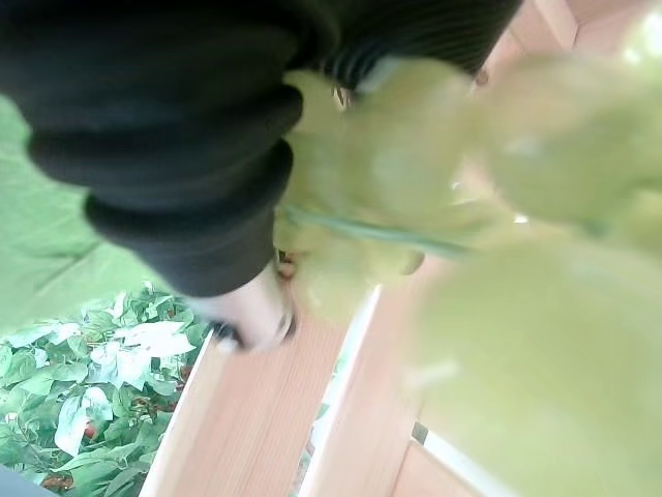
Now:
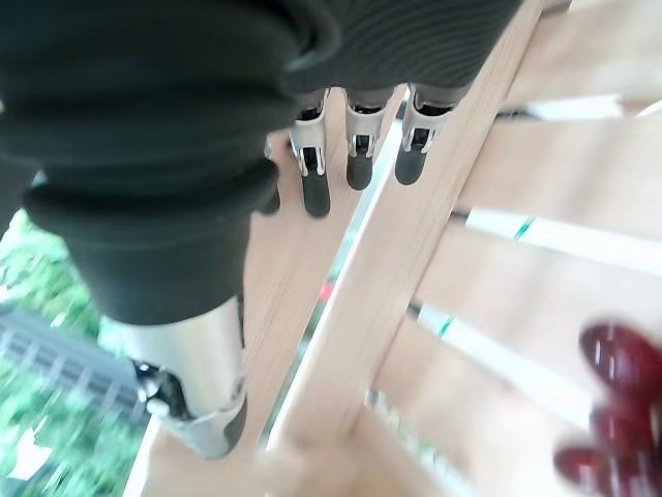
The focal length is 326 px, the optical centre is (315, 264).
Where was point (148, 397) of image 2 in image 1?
moved
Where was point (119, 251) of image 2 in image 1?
on the gripper
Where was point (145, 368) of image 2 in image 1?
moved
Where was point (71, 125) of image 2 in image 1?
on the gripper
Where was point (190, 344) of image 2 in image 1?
moved
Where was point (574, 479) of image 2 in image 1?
out of view
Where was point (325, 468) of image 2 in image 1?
out of view
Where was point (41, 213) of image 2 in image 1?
on the gripper
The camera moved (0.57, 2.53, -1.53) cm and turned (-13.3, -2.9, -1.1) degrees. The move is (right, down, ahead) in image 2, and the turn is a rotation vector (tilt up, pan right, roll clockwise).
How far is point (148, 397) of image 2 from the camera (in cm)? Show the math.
In image 1: it moved, so can't triangulate
Depth by eye ≈ 7.4 cm
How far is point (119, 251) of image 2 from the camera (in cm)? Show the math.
In image 1: it moves with the camera, so can't triangulate
Depth by eye ≈ 5.6 cm
